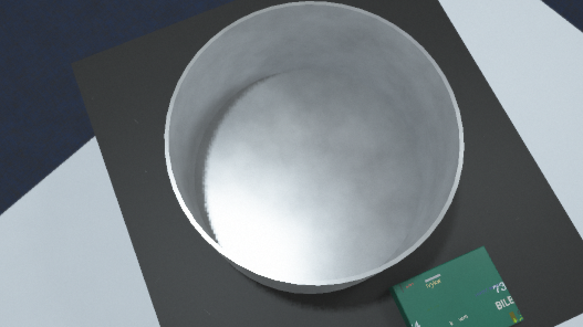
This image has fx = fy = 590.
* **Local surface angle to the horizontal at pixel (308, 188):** 0 deg
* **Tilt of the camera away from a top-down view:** 15 deg
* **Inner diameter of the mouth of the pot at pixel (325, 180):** 247 millimeters
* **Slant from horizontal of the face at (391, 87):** 89 deg
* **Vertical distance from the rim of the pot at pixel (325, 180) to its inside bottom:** 142 millimeters
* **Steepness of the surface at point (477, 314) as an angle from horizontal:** 0 deg
